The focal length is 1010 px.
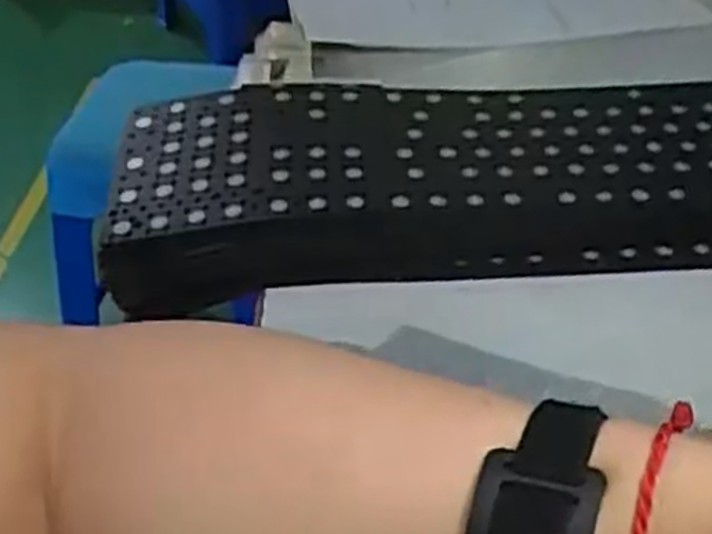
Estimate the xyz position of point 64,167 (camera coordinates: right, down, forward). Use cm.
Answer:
(-34.7, -11.8, 122.4)

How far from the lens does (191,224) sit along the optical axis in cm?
51.1

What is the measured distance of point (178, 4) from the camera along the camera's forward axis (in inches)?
84.67

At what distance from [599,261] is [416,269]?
0.303 ft

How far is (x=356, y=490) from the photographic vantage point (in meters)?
0.31

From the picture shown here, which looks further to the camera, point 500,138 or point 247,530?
point 500,138

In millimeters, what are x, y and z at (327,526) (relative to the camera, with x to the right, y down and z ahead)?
(-9, 82, 320)

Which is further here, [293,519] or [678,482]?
[293,519]

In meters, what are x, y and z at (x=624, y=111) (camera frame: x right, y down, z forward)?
(0.159, -0.093, 0.590)

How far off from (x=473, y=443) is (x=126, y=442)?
0.378 ft

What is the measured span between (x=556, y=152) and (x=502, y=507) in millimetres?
311

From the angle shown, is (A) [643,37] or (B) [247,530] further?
(A) [643,37]

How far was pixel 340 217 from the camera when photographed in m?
0.51

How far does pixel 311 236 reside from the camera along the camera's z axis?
0.50 meters

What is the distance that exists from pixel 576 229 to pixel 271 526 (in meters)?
0.25

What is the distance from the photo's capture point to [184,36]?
222.8 centimetres

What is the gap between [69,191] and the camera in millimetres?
1217

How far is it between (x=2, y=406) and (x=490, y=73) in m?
0.43

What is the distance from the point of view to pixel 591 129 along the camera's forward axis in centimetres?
57.4

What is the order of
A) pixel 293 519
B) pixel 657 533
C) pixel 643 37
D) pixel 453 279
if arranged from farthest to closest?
pixel 643 37 → pixel 453 279 → pixel 293 519 → pixel 657 533

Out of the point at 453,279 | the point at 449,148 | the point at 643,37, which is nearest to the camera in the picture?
the point at 453,279

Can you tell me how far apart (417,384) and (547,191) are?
236mm

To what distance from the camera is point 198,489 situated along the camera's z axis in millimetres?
332
